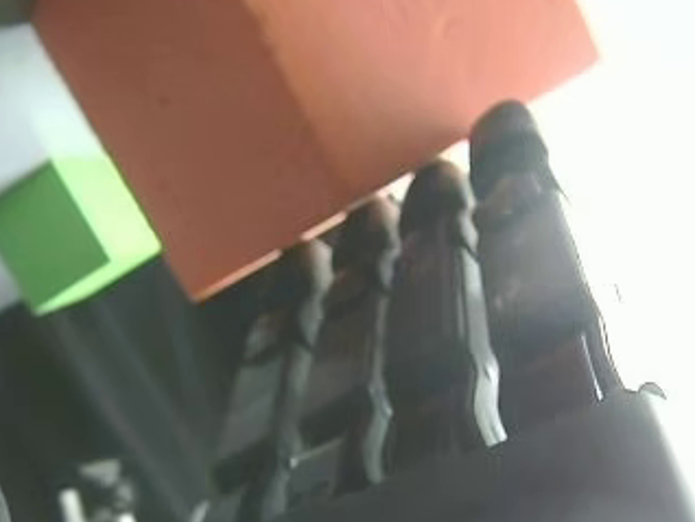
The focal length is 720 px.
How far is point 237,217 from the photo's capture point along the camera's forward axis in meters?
0.204

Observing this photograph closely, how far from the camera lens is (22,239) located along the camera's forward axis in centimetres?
39.6

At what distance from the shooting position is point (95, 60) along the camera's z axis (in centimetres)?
22.5

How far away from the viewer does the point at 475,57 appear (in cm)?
19.9

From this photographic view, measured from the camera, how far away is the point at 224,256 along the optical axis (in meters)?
0.217

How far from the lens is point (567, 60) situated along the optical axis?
21.7 centimetres

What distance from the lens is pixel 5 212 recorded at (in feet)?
1.306
